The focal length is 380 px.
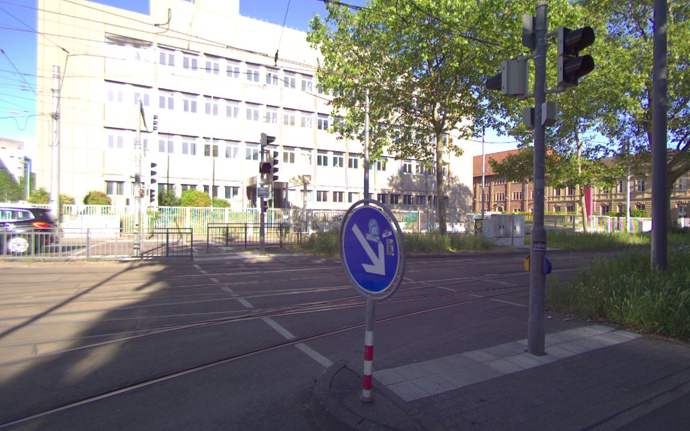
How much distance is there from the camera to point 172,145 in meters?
42.6

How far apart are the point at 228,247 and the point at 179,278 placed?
5.65 metres

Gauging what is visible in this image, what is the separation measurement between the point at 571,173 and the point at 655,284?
71.2 ft

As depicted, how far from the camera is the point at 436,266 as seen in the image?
11659mm

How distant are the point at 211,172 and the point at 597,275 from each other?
141 feet

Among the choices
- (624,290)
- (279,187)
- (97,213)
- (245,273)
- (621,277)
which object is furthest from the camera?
(279,187)

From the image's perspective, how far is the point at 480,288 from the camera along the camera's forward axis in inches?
322

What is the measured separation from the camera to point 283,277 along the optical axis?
9333 millimetres

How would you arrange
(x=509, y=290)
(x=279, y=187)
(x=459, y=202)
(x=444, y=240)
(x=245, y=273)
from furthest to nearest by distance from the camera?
(x=459, y=202)
(x=279, y=187)
(x=444, y=240)
(x=245, y=273)
(x=509, y=290)

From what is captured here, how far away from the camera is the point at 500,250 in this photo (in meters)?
15.8

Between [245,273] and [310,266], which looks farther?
[310,266]

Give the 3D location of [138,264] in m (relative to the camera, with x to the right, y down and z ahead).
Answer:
(-5.91, 1.34, 11.11)

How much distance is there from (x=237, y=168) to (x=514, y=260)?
38.0m

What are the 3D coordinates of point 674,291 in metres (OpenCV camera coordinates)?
(4.73, 1.05, 5.34)

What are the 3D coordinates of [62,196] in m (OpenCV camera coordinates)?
(-20.08, -1.32, 27.68)

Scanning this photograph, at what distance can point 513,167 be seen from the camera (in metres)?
27.4

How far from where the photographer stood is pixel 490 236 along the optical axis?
60.5 ft

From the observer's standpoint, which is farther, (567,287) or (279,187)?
(279,187)

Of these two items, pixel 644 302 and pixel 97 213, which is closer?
pixel 644 302

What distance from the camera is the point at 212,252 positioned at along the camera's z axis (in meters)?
13.5

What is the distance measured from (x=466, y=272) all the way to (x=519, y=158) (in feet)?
61.5

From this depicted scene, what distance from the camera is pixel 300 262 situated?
39.4 feet

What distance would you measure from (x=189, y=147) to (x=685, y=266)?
52384 millimetres
